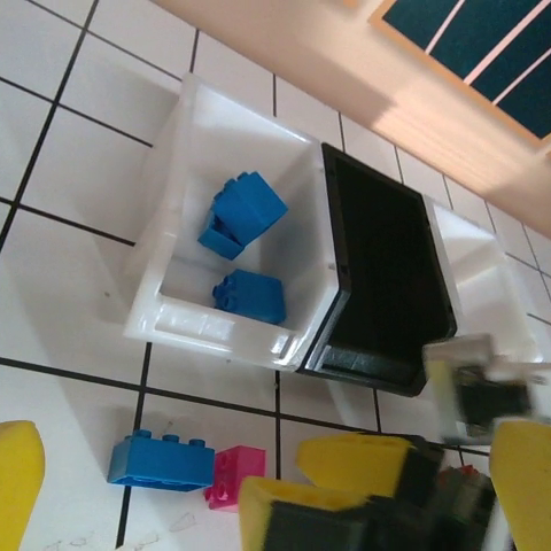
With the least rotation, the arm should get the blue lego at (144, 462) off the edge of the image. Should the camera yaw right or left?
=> right
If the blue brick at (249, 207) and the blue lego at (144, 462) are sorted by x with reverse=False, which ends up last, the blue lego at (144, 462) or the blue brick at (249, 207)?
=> the blue brick
